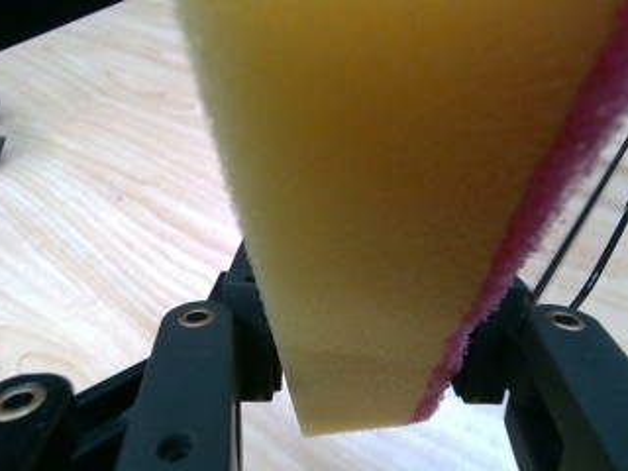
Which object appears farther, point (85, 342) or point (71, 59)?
point (71, 59)

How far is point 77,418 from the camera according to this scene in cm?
6.1

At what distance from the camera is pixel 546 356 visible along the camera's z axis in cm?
6.4

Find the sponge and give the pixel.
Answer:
(397, 197)

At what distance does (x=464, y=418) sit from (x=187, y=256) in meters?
0.180

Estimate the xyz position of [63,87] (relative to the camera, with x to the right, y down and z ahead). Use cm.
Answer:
(-25.4, -15.0, 43.5)

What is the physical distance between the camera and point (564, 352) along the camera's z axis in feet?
0.209

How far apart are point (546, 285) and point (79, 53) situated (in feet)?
1.724

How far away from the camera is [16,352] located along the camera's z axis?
23.0 cm

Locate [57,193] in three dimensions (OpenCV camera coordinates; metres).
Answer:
(-0.191, -0.031, 0.320)

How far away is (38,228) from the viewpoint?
0.968ft

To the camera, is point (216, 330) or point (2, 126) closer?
point (216, 330)

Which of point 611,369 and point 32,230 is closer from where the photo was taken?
point 611,369

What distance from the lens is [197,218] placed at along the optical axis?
0.951 feet

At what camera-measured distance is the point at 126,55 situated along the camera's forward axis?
473mm

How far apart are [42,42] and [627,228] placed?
625 millimetres

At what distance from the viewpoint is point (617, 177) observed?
0.955 feet

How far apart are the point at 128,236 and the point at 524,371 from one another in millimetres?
266
